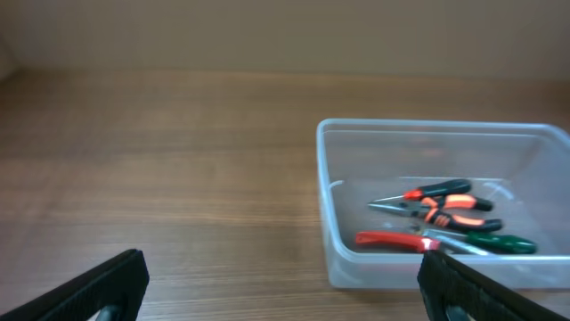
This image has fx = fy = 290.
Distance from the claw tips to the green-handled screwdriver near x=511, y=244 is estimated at thirty-seven centimetres.
